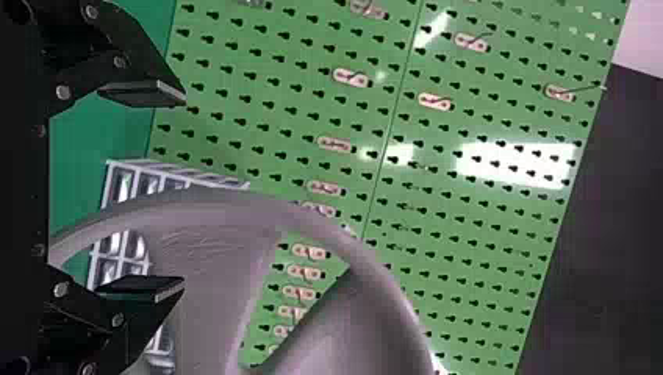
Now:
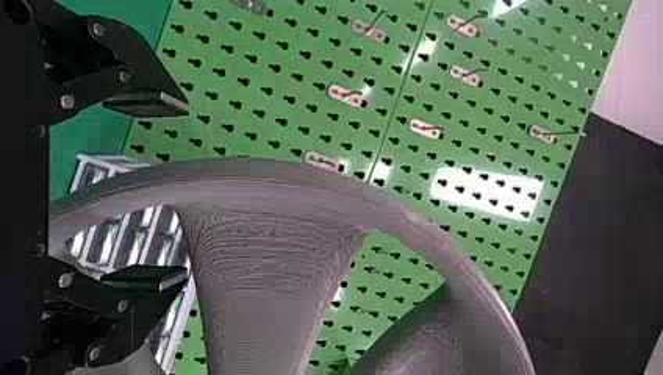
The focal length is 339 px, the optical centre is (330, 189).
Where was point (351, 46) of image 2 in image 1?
[351, 27]
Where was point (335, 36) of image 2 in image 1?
[334, 20]
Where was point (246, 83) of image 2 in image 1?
[252, 77]
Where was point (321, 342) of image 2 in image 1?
hidden
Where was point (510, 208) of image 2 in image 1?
[532, 173]
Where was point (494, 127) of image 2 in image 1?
[507, 91]
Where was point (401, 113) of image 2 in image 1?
[408, 88]
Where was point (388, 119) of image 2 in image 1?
[396, 96]
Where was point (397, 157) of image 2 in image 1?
[409, 132]
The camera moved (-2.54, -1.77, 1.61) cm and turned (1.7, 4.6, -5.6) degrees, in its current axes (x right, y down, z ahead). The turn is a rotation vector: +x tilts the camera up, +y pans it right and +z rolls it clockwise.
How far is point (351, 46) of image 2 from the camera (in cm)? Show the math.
Match in image 1: (351, 27)
Lens distortion: small
With the camera's turn undone = (351, 27) rotated by (-1.7, -4.6, 5.6) degrees = (339, 41)
Shift in x = 339 - 351 = -12 px
Pixels from centre = 339 - 330 = 9 px
Depth = (focal length × move right - pixels from centre × move ahead) / shift = (339 × (-2.54) - 9 × 1.61) / (-12) = (-861.06 - 14.49) / (-12) = -875.55 / (-12) = 73.0 cm
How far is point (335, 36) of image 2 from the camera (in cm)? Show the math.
Match in image 1: (334, 20)
Lens distortion: small
With the camera's turn undone = (334, 20) rotated by (-1.7, -4.6, 5.6) degrees = (323, 32)
Shift in x = 323 - 335 = -12 px
Pixels from centre = 323 - 330 = -7 px
Depth = (focal length × move right - pixels from centre × move ahead) / shift = (339 × (-2.54) - (-7) × 1.61) / (-12) = (-861.06 - (-11.27)) / (-12) = -849.79 / (-12) = 70.8 cm
